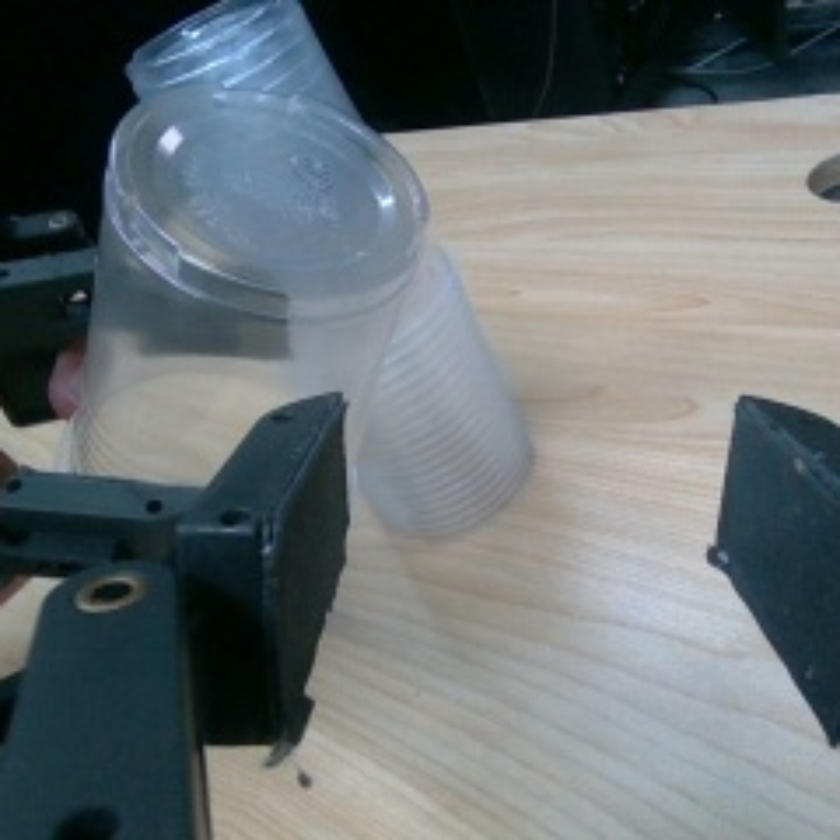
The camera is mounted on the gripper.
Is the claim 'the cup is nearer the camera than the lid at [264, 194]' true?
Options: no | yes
no
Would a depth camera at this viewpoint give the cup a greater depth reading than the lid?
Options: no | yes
yes
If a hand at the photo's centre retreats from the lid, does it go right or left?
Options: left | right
right
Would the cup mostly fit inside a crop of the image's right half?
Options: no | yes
no
